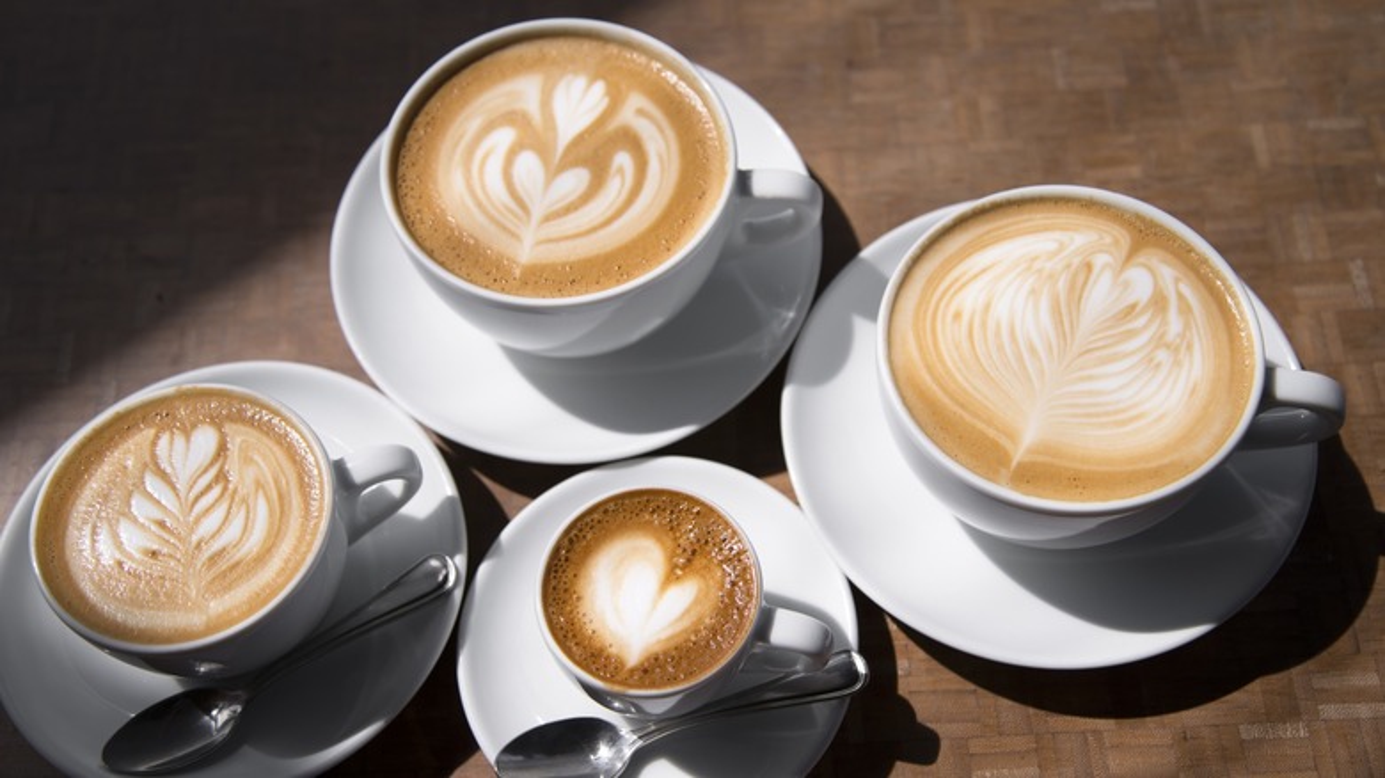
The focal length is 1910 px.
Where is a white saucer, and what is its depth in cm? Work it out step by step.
Location: (1011, 574)
Opposite edges: (782, 420), (1245, 601)
Span in pixels = √((1245 - 782)² + (601 - 420)²) = 497 px
Real span ≈ 15.2 cm
Depth = focal length × real span / span in pixels = 1910 × 15.2 / 497 = 58.4 cm
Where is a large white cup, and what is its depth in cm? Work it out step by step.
Location: (1013, 345)
Opposite edges: (881, 306), (1336, 430)
Span in pixels = √((1336 - 881)² + (430 - 306)²) = 472 px
Real span ≈ 13.8 cm
Depth = focal length × real span / span in pixels = 1910 × 13.8 / 472 = 55.8 cm
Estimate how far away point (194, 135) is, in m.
0.69
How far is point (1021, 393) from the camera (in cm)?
56.1
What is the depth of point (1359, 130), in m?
0.67
